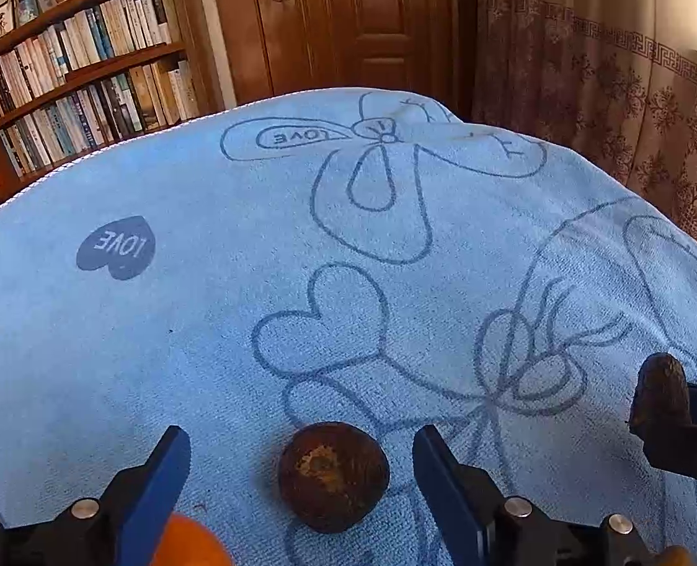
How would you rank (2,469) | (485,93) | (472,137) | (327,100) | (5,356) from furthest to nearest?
(485,93) → (327,100) → (472,137) → (5,356) → (2,469)

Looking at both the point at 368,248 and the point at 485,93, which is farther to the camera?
the point at 485,93

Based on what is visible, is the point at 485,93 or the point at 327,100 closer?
the point at 327,100

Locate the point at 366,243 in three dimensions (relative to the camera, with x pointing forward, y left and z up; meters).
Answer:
(0.230, -0.011, 0.024)

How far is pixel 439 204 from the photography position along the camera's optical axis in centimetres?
26.2

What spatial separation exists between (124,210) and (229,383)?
0.656 feet

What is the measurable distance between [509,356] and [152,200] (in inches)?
11.03

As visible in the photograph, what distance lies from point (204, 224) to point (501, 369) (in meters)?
0.207

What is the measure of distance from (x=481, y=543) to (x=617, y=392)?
5.80 inches

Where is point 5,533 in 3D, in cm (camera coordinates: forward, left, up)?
(4.4, 7.5, -5.4)

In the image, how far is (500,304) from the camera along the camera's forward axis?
0.198 metres

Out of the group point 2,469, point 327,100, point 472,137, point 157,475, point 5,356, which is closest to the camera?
point 157,475

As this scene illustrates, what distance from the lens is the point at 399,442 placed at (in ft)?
0.469

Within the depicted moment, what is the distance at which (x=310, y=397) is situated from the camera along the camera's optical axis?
6.21 inches

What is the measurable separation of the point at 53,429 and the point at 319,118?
14.08 inches

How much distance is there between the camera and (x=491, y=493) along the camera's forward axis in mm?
75

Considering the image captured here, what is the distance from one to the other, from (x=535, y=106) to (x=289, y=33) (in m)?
0.778

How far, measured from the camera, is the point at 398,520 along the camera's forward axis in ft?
0.394

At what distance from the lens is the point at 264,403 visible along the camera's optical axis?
6.12 inches

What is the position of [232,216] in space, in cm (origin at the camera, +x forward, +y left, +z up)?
(25.5, 7.9, 4.8)

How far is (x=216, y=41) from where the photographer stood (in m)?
1.027

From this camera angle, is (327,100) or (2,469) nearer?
(2,469)

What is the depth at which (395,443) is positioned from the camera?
0.143 m
